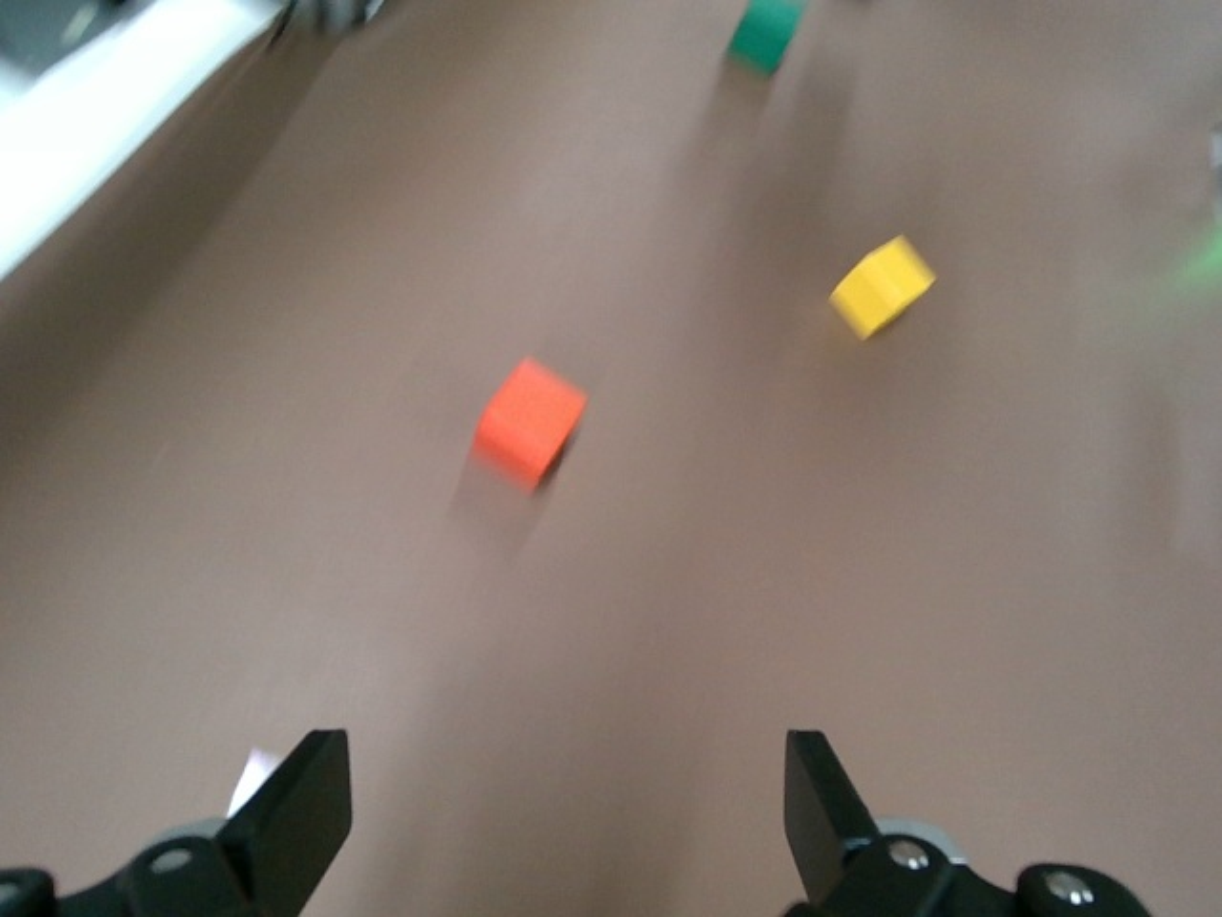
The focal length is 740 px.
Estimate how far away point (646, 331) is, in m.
0.564
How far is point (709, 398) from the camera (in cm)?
55.9
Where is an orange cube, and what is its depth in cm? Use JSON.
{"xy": [531, 415], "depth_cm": 45.2}
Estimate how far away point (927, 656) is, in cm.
53.2
